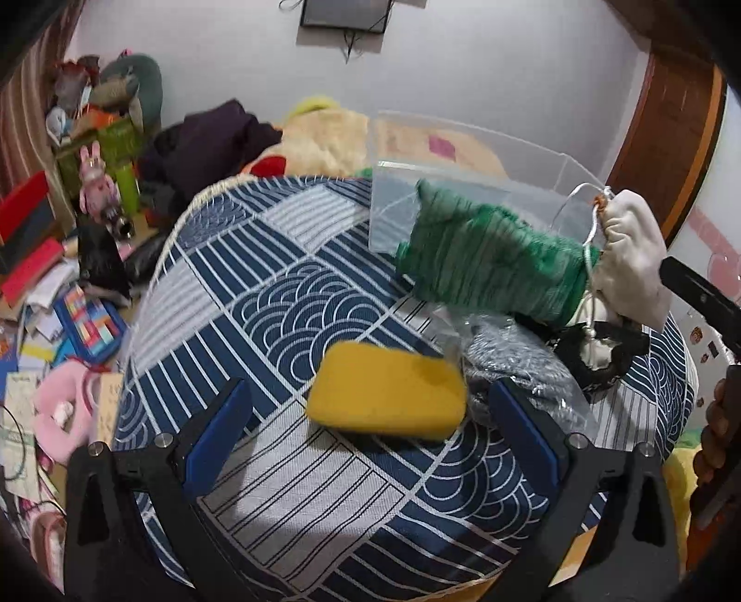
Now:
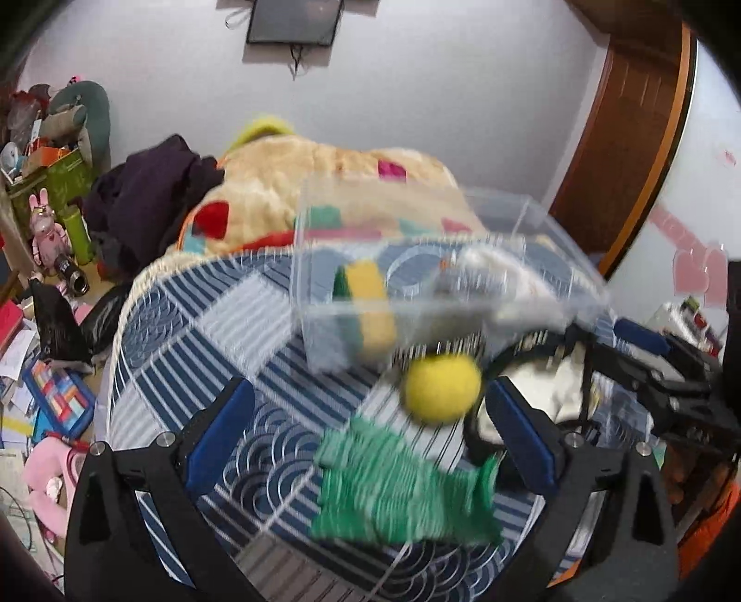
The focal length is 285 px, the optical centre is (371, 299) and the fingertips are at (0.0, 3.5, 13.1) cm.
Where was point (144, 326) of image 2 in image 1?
[205, 219]
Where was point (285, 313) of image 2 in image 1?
[348, 211]
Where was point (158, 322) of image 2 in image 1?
[220, 216]
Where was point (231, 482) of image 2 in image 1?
[272, 342]
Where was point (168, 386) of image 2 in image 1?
[224, 261]
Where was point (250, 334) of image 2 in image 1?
[313, 223]
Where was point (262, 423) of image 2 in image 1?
[316, 289]
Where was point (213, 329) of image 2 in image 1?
[276, 219]
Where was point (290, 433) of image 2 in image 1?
[345, 298]
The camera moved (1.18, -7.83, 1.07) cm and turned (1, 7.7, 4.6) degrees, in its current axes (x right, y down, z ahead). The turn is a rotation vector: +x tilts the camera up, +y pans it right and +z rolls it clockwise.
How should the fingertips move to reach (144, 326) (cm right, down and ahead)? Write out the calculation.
Same point in image 1: (205, 219)
Lens distortion: too large to triangulate
Depth ≈ 18.8 cm
Right of the camera ≈ -19.6 cm
Down from the camera ≈ 2.3 cm
From the fingertips = (right, down, depth) − fingertips = (-19.6, 2.3, 18.8) − (0.0, 3.5, 13.1) = (-19.6, -1.2, 5.7) cm
Would closing now pinch that exact spot? no
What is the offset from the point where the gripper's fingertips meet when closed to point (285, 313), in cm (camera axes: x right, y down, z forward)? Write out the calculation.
Same point in image 1: (348, 211)
Lens distortion: small
Corrected for the turn = (348, 211) rotated by (-1, -7.7, -4.6) degrees = (302, 218)
Parallax in y = 218 − 313 = -95 px
Pixels from centre = 218 − 299 = -81 px
Depth = (focal length × move down − pixels from centre × move ahead) / parallax = (285 × (-7.83) − (-81) × 1.07) / (-95) = (-2231.55 − (-86.67)) / (-95) = -2144.88 / (-95) = 22.6 cm
Right of the camera = (x − centre x) × depth / focal length = (285 − 371) × 22.6 / 285 = -6.8 cm
Down from the camera = (y − centre y) × depth / focal length = (313 − 299) × 22.6 / 285 = 1.1 cm
From the fingertips = (right, down, depth) − fingertips = (-6.8, 1.1, 22.6) − (0.0, 3.5, 13.1) = (-6.8, -2.4, 9.5) cm
Would closing now pinch that exact spot? no
